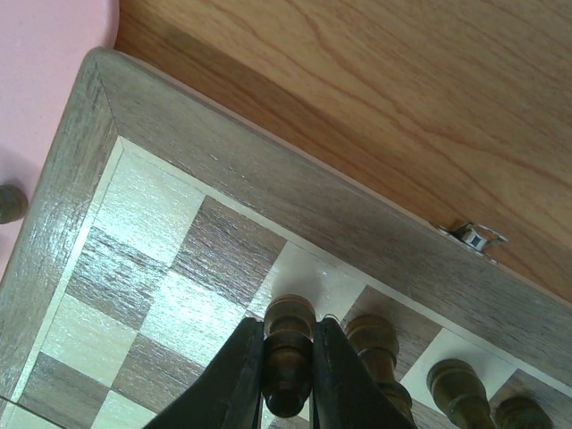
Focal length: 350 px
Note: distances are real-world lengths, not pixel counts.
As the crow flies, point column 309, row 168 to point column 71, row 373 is five inches.
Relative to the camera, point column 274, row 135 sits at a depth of five inches.
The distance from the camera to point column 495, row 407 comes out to five inches.
